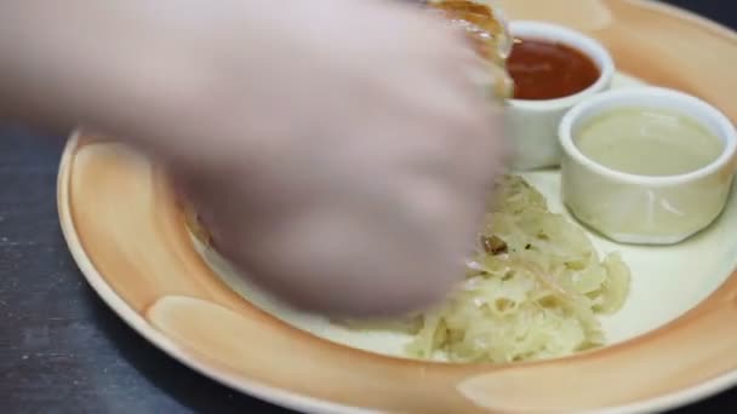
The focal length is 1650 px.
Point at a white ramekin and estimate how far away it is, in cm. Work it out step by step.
Pixel: (550, 111)
Edge pixels: (524, 170), (575, 30)
Span in the image = √((575 - 524)² + (170 - 30)²) = 149 px
Actual span ≈ 5.7 cm
Depth = focal length × actual span / span in the image = 1650 × 5.7 / 149 = 63.1 cm
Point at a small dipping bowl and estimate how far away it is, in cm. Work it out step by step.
Pixel: (651, 190)
Edge pixels: (561, 171), (733, 170)
Span in the image = √((733 - 561)² + (171 - 170)²) = 172 px
Actual span ≈ 6.2 cm
Depth = focal length × actual span / span in the image = 1650 × 6.2 / 172 = 59.5 cm
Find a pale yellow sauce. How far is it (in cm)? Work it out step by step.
Pixel: (647, 142)
Edge pixels: (573, 137), (723, 148)
Span in the image = √((723 - 573)² + (148 - 137)²) = 150 px
Actual span ≈ 5.6 cm
Depth = focal length × actual span / span in the image = 1650 × 5.6 / 150 = 61.6 cm
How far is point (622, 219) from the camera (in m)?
0.595
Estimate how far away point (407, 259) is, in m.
0.390
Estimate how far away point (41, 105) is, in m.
0.390
